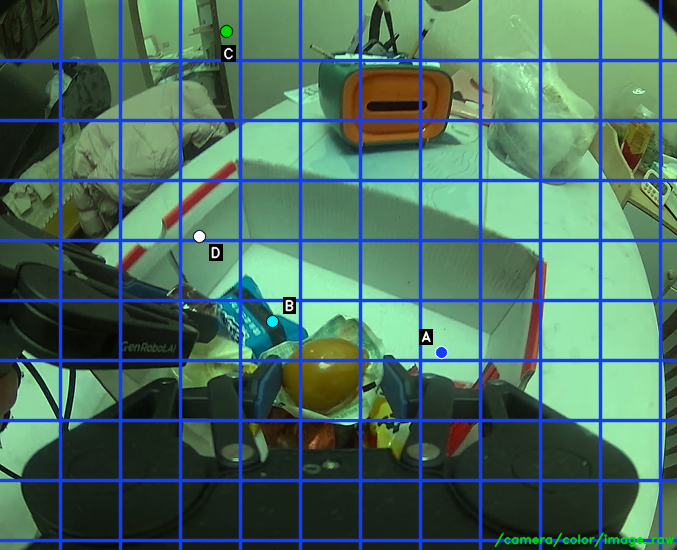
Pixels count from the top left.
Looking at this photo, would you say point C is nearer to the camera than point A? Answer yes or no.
No.
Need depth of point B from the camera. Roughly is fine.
251 mm.
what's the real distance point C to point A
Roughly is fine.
1210 mm.
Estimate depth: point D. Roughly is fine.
258 mm.
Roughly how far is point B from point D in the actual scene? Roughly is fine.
100 mm.
